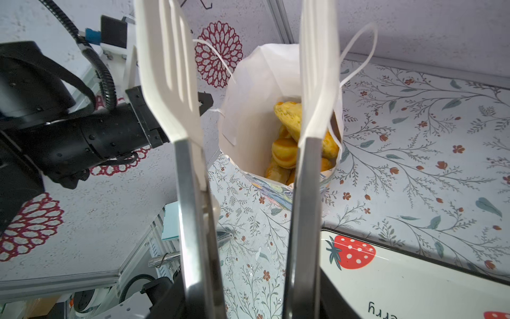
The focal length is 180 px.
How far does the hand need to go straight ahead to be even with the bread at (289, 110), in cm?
Close to 26.5 cm.
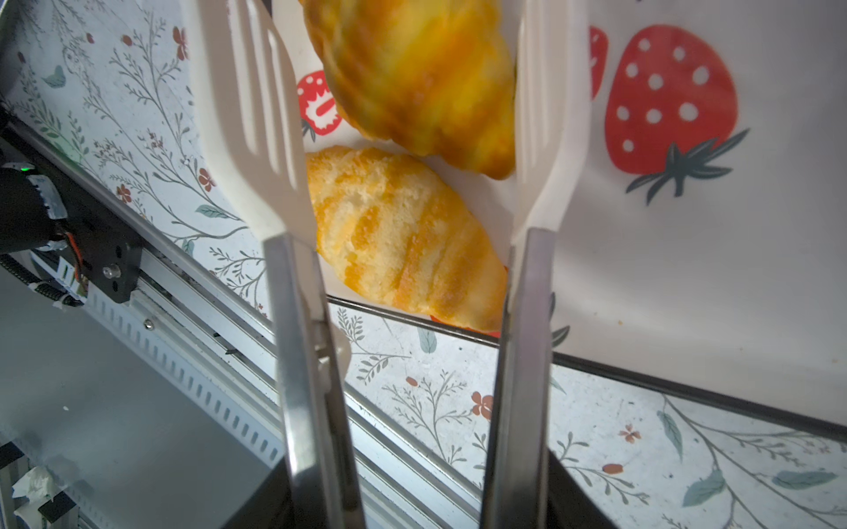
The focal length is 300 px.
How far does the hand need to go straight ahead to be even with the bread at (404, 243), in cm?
Close to 5.3 cm.
